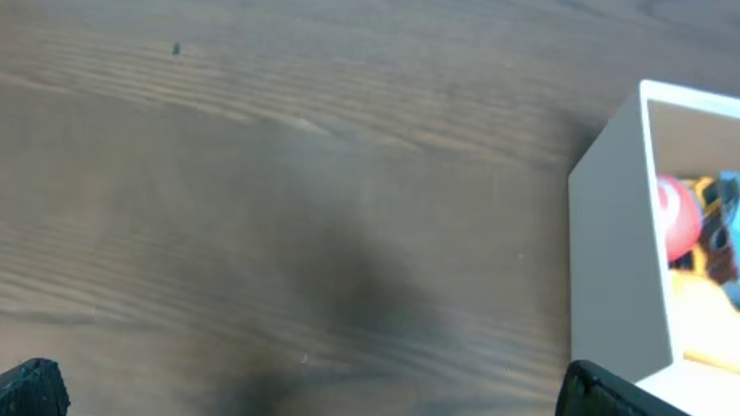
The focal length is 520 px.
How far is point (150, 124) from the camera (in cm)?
41.9
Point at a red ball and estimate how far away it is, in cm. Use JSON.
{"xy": [679, 204], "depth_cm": 31.0}
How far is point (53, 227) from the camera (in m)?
0.36
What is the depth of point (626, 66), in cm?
47.9
